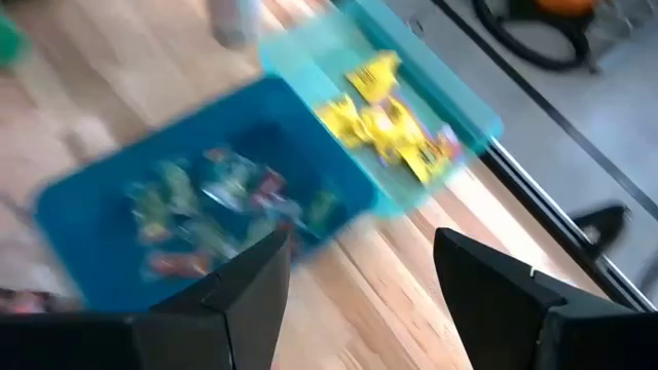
What width must the gripper clear to close on the yellow packet at [373, 80] in inches? Number only.
2.0
I want to know how far the yellow packet at [373, 80] is from the camera. In inches, please. Number only.
17.4
